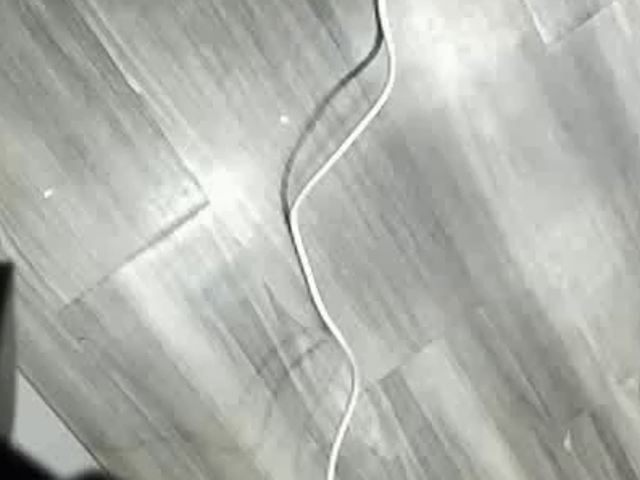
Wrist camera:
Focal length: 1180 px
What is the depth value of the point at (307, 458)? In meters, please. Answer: 1.75 m
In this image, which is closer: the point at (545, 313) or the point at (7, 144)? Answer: the point at (7, 144)
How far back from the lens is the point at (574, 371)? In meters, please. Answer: 1.93 m
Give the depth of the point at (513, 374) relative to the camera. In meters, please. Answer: 1.88 m
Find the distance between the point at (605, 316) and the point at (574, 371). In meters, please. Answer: 0.10 m
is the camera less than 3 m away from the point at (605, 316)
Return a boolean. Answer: true
